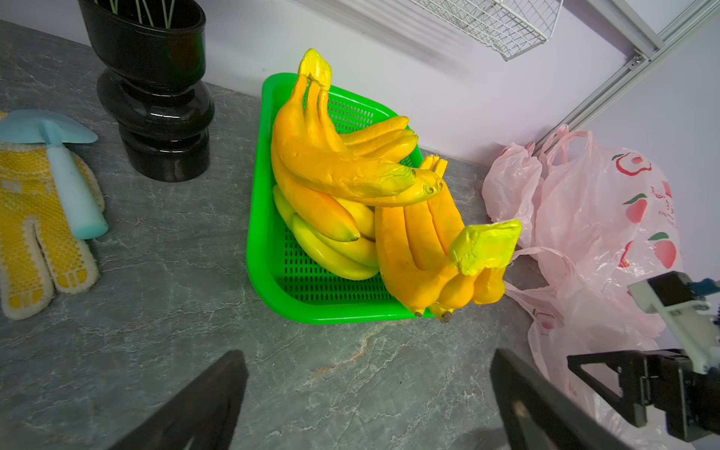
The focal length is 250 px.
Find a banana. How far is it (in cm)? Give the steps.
Location: (338, 264)
Opposite edges: (291, 228), (366, 278)
Size in pixels = sqrt((366 - 291)^2 + (278 - 228)^2) = 90 px
Actual size ≈ 11.4 cm
Depth = focal length * actual size / size in pixels = 250 * 11.4 / 90 = 31.7 cm
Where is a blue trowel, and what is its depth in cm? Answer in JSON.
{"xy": [76, 200], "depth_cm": 25.0}
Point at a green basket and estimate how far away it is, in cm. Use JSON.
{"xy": [301, 291], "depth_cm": 32.6}
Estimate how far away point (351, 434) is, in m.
0.27
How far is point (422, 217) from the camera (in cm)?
29.7
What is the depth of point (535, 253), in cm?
57.5
